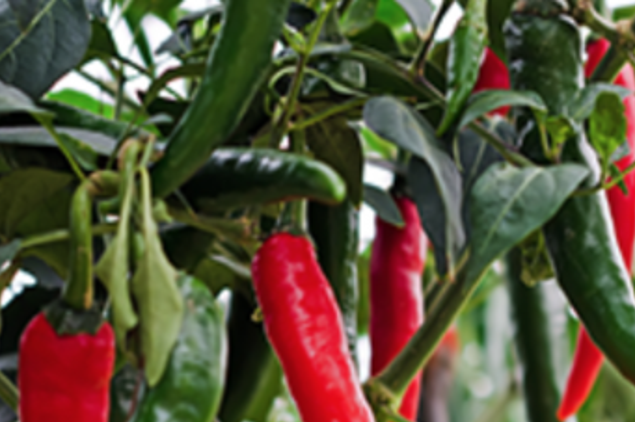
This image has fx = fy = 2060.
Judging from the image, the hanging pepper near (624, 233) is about 10.1 cm long.
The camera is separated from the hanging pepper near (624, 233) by 58.5 cm.
